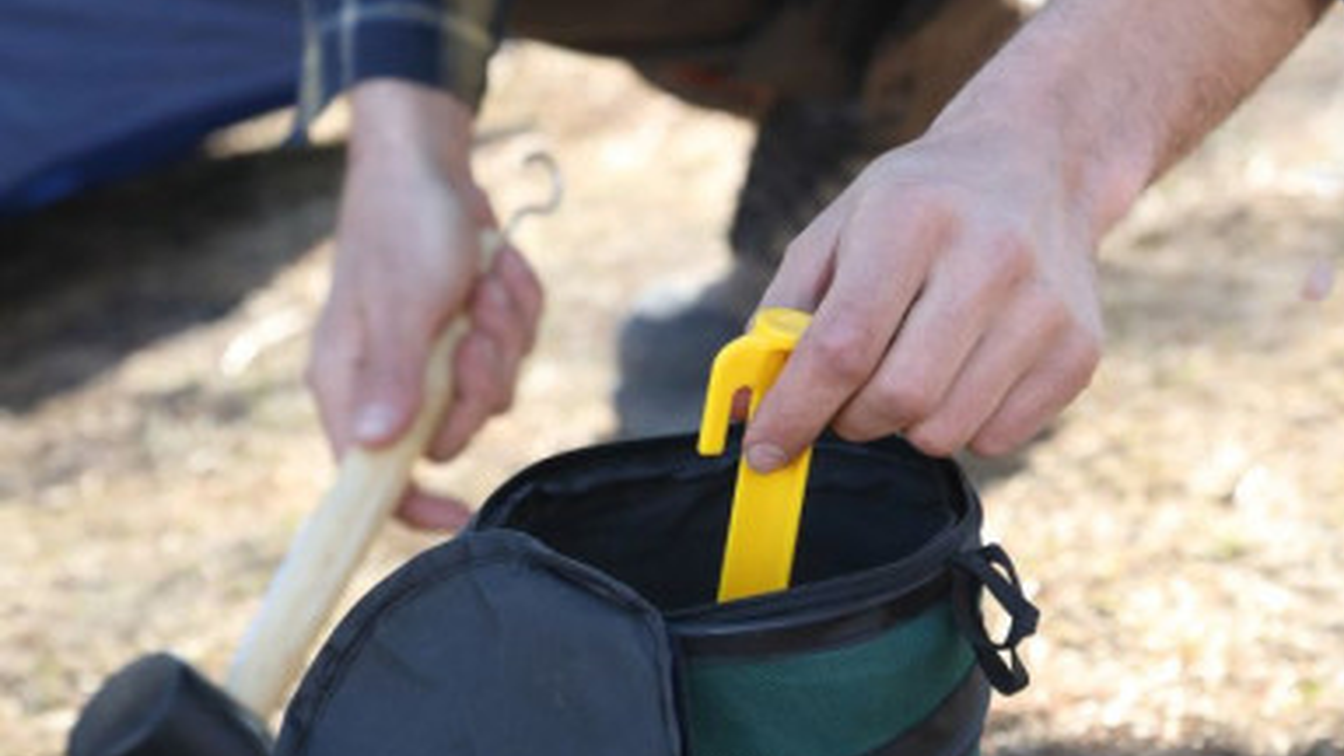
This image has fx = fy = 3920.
In this picture, how far from the camera is the hiking boot at pixel [810, 141]?
a) 2.12 meters
b) 1.08 meters
-> a
Hey, which is nearer the camera, the rubber mallet or the yellow plastic tent stake?
a) the rubber mallet
b) the yellow plastic tent stake
-> b
How far from the camera would you say pixel [498, 701] is?
a) 1.74 meters
b) 0.61 meters
c) 1.22 meters
d) 0.86 meters
-> c
Let me know whether pixel [866, 540] is farther from the camera than 0.82 meters.
a) Yes
b) No
-> a
How much distance separates the camera from pixel [92, 12]?
a) 1.43 meters
b) 4.13 meters
c) 0.84 meters
d) 2.43 meters
-> d
Give the depth of pixel [1086, 673] relative to the camera.
a) 1.77 meters
b) 1.10 meters
c) 2.86 meters
-> a
How far would I have to move to get from pixel [92, 12] to the rubber mallet at pixel [222, 733] in a straight line?
a) 0.97 meters
b) 0.54 meters
-> a
